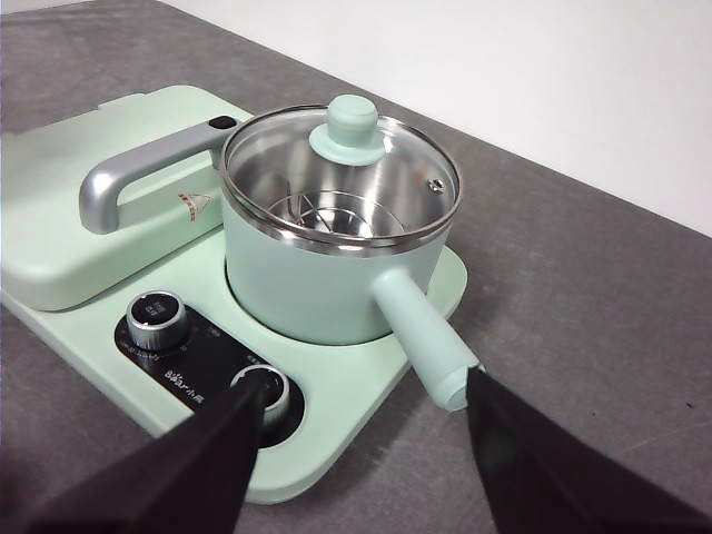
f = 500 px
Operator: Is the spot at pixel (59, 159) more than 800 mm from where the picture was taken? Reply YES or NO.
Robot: NO
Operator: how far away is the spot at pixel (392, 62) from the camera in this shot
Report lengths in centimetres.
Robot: 74.3 cm
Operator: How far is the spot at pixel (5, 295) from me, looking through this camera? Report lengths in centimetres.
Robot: 32.7 cm
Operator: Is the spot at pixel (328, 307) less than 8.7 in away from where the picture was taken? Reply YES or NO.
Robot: NO
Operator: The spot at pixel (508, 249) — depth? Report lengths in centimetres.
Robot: 53.5 cm
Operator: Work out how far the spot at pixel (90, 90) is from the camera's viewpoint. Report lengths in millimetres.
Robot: 643 mm
